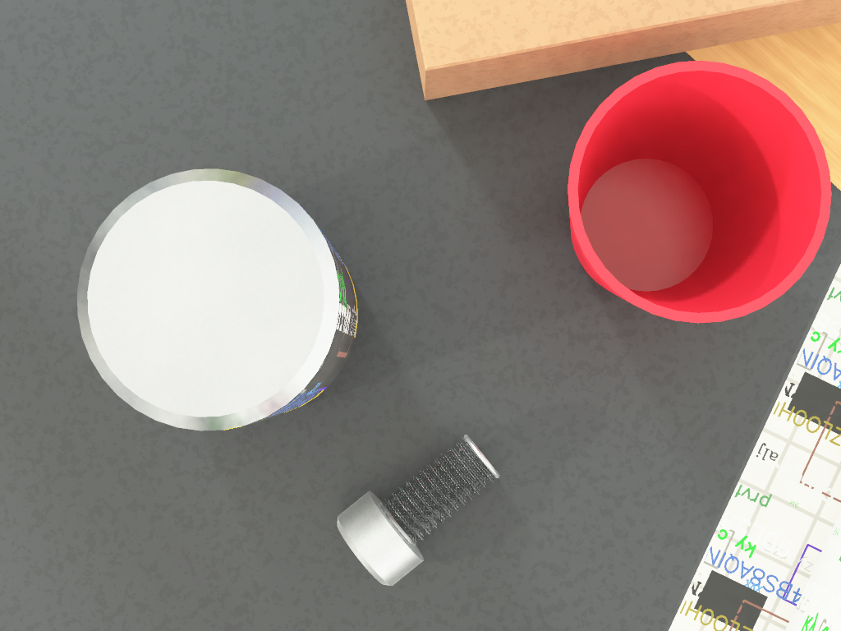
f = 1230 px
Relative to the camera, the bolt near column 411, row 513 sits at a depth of 42.9 centimetres.
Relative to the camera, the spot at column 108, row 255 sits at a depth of 34.4 centimetres.
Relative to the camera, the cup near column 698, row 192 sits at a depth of 45.1 centimetres.
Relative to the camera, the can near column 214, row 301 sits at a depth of 34.3 centimetres.
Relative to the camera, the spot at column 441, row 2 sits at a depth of 41.0 centimetres.
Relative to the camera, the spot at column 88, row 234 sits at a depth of 45.4 centimetres.
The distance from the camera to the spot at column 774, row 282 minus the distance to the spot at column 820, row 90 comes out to -8.8 centimetres.
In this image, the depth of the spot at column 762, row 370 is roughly 45.2 centimetres.
